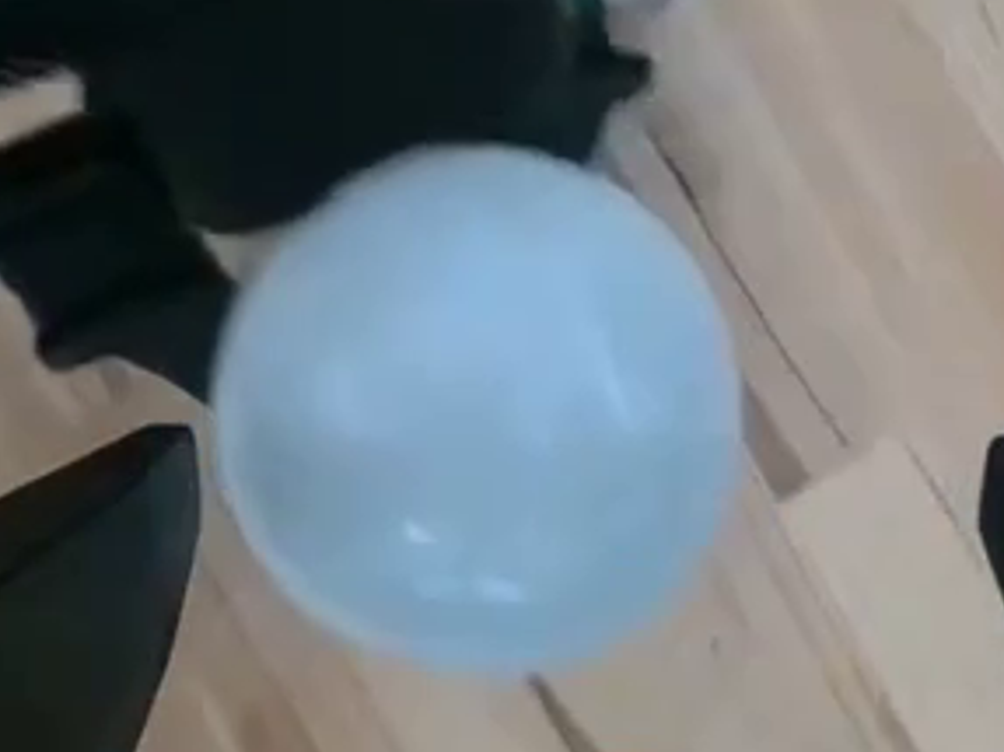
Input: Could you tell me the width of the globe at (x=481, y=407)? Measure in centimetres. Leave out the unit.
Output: 5.6
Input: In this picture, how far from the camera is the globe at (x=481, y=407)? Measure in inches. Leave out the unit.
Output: 4.5
